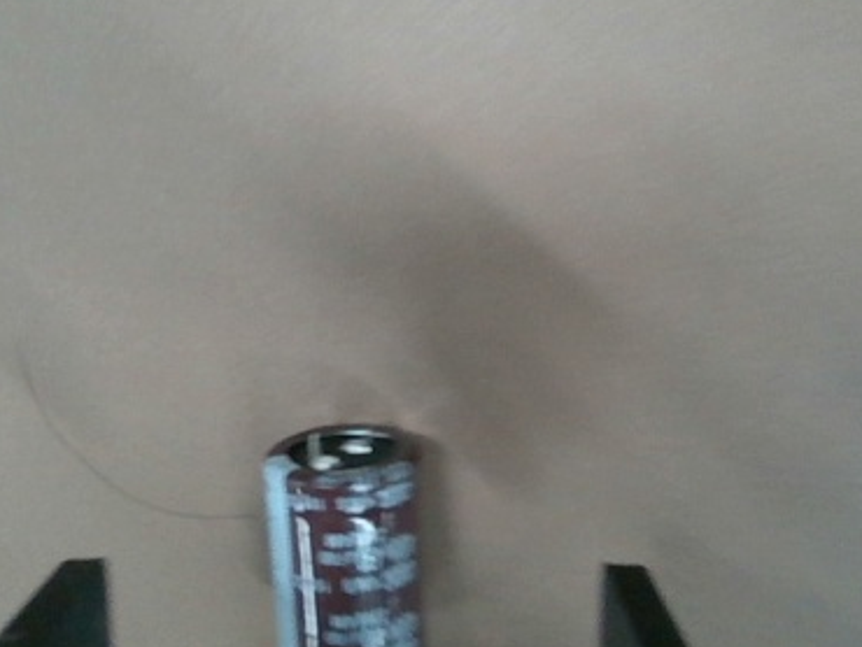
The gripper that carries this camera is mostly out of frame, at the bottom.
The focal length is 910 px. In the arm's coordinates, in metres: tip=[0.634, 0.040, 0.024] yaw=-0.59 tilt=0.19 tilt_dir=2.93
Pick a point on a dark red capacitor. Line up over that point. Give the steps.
Dark red capacitor: pixel (345, 594)
Where the gripper would land: (360, 604)
Offset right in the picture ~ -0.003 m
Offset up in the picture ~ 0.002 m
Picture right, in the arm's axes = (cos(yaw), sin(yaw)) = (cos(-0.59), sin(-0.59)) = (0.831, -0.556)
Picture up, in the arm's axes = (-sin(yaw), cos(yaw)) = (0.556, 0.831)
Move = offset right * picture right + offset up * picture up = -0.003 * (0.831, -0.556) + 0.002 * (0.556, 0.831) = (-0.001, 0.003) m
Target = tip + move = (0.634, 0.040) + (-0.001, 0.003) = (0.633, 0.043) m
Length of the move = sqrt((-0.001)**2 + 0.003**2) = 0.003 m
Lined up already (within 0.02 m)? 0.003 < 0.02, so yes
